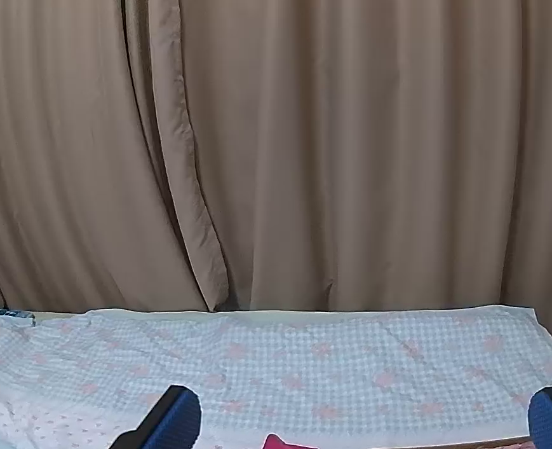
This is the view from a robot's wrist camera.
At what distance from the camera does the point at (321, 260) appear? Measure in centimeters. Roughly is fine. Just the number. 102
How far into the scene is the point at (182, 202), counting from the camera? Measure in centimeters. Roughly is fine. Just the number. 94
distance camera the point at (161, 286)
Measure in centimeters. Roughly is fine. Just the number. 105
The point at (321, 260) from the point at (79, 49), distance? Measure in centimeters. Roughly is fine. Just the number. 89
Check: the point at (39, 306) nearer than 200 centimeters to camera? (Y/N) Y
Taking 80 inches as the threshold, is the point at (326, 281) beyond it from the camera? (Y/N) N
